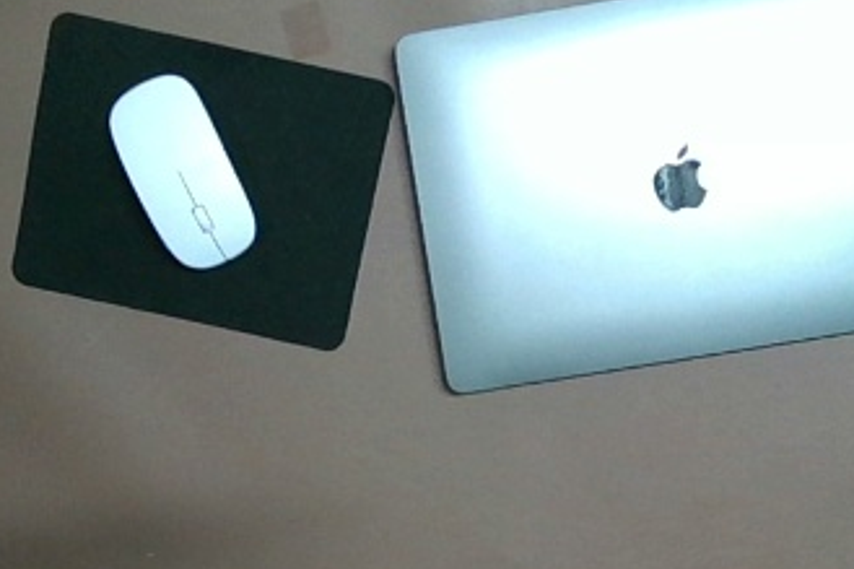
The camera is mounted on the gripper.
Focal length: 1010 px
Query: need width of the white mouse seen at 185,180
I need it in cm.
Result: ~5.4cm
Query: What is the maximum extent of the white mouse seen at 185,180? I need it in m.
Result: ~0.112m
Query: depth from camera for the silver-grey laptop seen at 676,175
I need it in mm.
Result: ~589mm
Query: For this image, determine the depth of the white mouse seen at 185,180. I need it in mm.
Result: ~578mm
